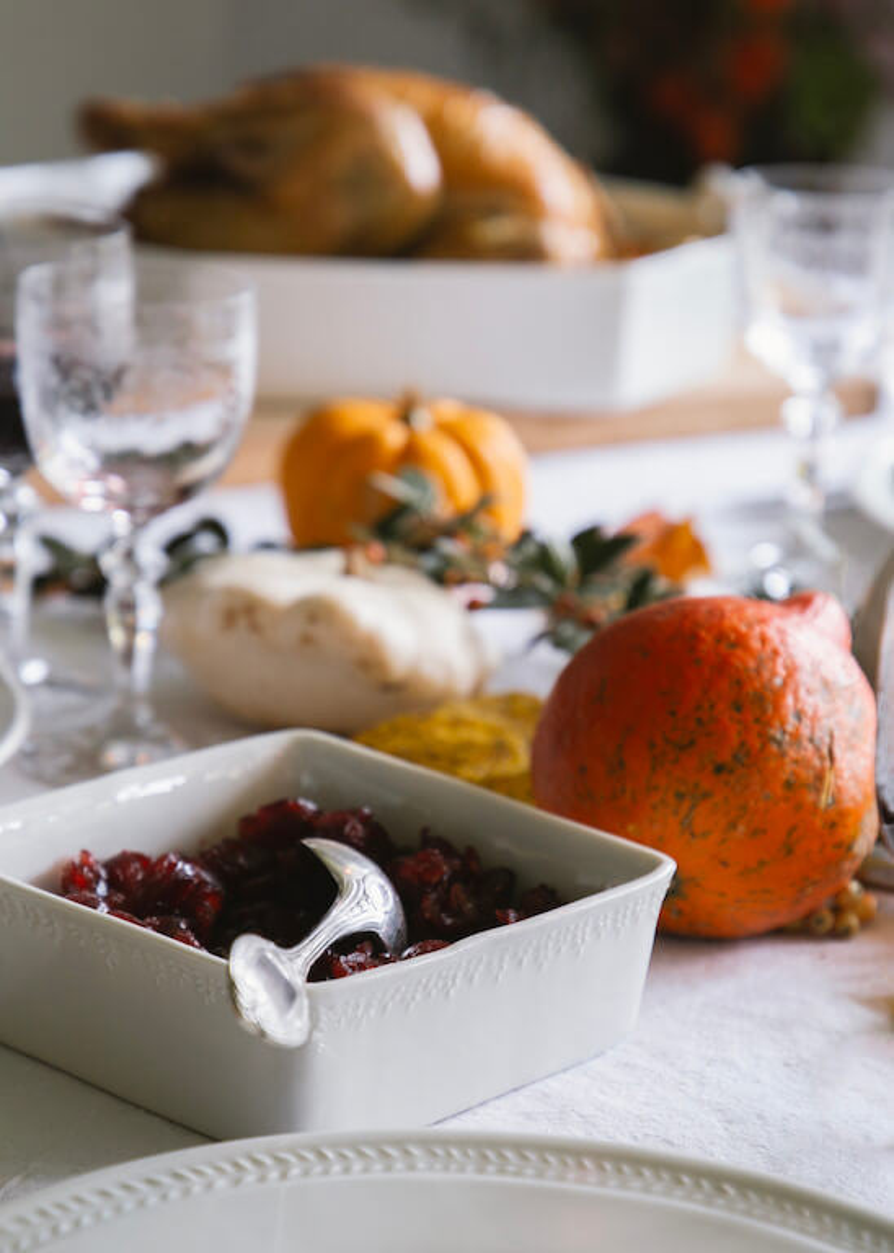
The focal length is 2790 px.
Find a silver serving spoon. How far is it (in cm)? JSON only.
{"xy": [291, 966], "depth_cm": 69.5}
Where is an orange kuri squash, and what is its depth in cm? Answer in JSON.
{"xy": [720, 754], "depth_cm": 78.8}
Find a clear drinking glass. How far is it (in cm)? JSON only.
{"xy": [129, 446], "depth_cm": 93.8}
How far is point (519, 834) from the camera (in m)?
0.79
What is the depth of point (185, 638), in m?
0.97
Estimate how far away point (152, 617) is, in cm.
96.8
